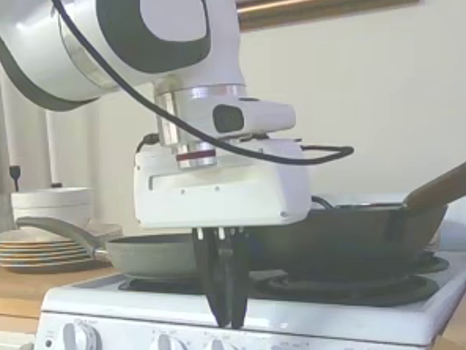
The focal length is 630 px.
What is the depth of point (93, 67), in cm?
48.9
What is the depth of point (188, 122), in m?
0.55
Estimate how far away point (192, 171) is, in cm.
58.9
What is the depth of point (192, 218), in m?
0.60
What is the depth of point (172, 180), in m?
0.61
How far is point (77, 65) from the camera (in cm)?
49.6
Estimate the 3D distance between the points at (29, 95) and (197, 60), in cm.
15.6
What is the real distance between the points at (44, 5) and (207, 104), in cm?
15.2
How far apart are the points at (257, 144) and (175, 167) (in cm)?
11.1
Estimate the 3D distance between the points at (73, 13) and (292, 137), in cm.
20.3
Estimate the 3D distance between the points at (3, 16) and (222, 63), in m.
0.19
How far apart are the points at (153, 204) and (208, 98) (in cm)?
13.6
